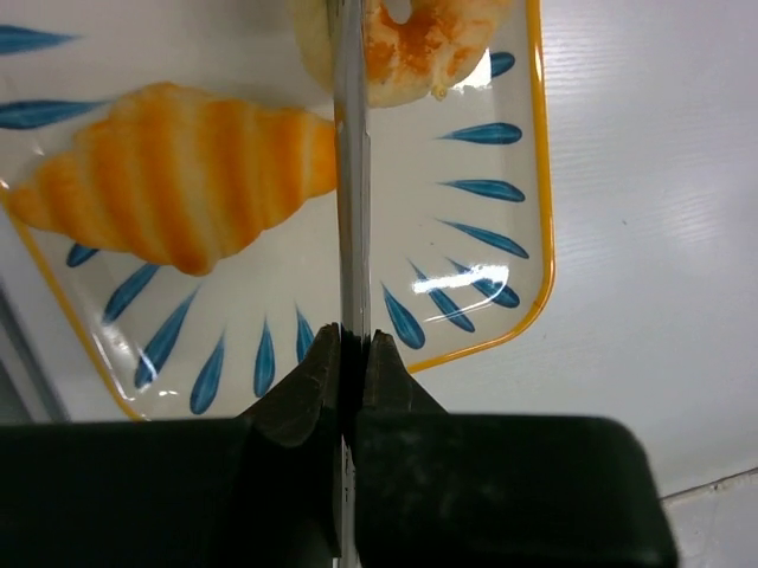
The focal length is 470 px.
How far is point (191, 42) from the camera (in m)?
0.207
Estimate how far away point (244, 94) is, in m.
0.220
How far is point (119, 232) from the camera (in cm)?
19.3
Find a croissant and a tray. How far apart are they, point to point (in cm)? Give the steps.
Croissant: at (178, 172), depth ≈ 18.5 cm
Tray: at (539, 237), depth ≈ 28.9 cm
Difference across the image ≈ 18.0 cm
Depth difference = 28.9 − 18.5 = 10.4 cm
Total distance = √(difference across the image² + depth difference²) = √(18.0² + 10.4²) = 20.8 cm
